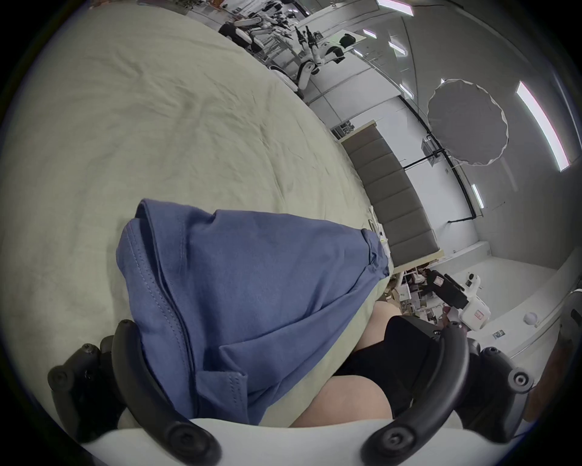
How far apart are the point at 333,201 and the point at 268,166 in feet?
0.733

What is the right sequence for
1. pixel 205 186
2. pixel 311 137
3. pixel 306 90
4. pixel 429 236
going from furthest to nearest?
pixel 306 90
pixel 429 236
pixel 311 137
pixel 205 186

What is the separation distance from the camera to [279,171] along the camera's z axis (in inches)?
9.49

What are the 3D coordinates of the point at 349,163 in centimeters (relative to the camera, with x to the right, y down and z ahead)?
(40.8, -48.7, 109.5)

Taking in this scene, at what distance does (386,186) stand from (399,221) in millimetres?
266

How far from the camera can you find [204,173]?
13.1 cm

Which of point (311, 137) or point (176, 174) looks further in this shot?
point (311, 137)

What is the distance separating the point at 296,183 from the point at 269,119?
159 mm

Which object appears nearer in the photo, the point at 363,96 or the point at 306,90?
the point at 363,96

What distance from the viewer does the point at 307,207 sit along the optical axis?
26.9 centimetres

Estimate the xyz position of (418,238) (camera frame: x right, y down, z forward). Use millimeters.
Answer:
(854, 35, 956)

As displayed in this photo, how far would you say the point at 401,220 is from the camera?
102.9cm

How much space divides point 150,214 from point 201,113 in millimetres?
150

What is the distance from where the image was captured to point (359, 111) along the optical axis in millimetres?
2283

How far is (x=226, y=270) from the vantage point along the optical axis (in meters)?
0.105

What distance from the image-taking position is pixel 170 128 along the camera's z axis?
0.112m

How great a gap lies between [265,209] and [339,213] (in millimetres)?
269

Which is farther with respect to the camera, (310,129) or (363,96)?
(363,96)

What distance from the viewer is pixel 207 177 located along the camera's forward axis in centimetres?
13.3

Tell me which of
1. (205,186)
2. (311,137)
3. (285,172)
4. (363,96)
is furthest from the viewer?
(363,96)

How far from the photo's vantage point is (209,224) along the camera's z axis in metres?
0.109

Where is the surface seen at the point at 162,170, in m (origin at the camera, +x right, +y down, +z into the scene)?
(-0.095, -0.047, 0.099)

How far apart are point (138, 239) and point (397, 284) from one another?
2.625 metres
